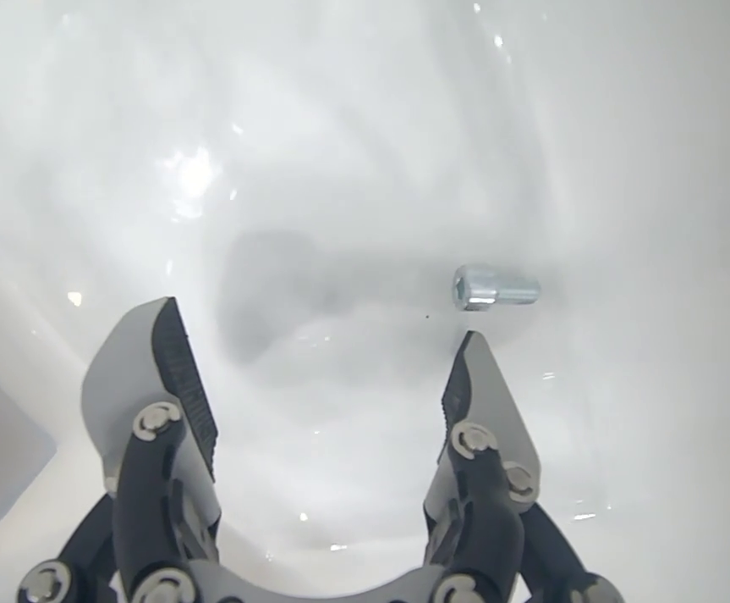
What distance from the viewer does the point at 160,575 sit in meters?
0.055

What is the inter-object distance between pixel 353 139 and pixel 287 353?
7.3 cm

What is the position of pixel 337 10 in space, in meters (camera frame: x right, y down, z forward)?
(-0.007, -0.068, 0.098)

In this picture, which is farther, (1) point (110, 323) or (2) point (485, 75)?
(1) point (110, 323)

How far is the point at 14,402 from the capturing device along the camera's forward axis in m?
0.136

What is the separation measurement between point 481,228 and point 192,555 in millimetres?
107

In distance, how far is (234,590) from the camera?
57 millimetres

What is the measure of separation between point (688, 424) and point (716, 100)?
103 mm

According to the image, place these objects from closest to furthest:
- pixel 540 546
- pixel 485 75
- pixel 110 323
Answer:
pixel 540 546, pixel 485 75, pixel 110 323

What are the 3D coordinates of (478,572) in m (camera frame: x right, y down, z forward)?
(0.019, 0.045, 0.067)

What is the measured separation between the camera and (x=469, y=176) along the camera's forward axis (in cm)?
11.5

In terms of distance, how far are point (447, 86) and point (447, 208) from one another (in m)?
0.030

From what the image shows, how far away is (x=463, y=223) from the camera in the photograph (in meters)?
0.120

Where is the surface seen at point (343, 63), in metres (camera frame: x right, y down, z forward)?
(-0.006, -0.058, 0.103)

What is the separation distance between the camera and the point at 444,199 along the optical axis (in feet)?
0.385

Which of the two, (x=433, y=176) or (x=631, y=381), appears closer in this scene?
(x=433, y=176)

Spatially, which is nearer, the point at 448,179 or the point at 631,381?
the point at 448,179

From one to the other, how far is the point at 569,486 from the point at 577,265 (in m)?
0.096

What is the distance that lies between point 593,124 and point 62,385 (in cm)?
20.0

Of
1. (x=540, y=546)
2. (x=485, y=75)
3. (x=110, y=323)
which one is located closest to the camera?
(x=540, y=546)

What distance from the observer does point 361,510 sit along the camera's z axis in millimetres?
180

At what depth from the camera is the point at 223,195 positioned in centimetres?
11.6

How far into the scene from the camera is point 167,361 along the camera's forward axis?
97 millimetres
